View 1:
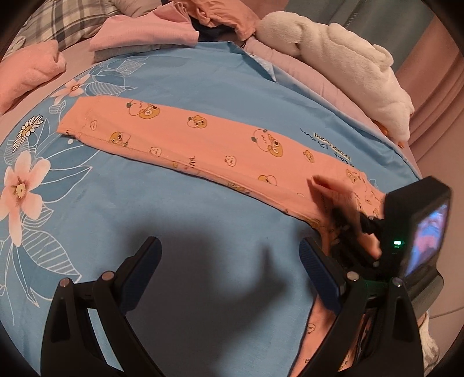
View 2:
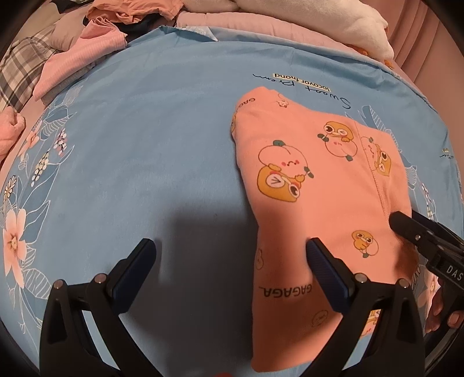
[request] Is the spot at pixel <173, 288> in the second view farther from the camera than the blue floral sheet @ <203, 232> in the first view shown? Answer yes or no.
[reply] no
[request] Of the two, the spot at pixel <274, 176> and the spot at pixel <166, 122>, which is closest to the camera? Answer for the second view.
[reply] the spot at pixel <274, 176>
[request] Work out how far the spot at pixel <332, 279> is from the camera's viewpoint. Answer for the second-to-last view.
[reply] 68 mm
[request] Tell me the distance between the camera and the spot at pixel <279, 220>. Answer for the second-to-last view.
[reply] 187 mm
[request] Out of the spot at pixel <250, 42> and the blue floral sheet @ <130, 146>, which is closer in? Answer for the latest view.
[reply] the blue floral sheet @ <130, 146>
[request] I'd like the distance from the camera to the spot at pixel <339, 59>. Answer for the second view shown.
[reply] 250 mm
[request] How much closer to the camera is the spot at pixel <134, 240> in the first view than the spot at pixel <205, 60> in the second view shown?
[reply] 110 mm
